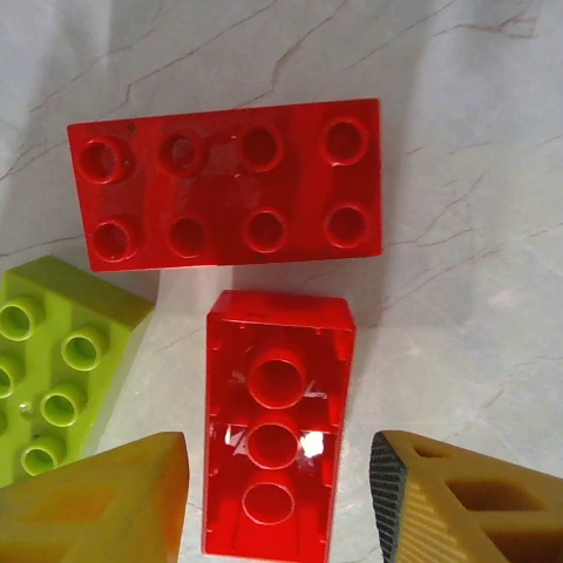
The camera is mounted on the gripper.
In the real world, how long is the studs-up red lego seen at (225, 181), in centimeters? 6.2 centimeters.
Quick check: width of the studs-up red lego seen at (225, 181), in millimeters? 30 millimeters.
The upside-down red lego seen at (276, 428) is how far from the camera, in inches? 4.2 inches.
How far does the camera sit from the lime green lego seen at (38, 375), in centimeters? 10.8 centimeters.
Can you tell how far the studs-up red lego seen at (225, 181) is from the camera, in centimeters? 9.2 centimeters.
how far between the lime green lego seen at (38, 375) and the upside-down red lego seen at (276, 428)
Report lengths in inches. 2.3 inches.
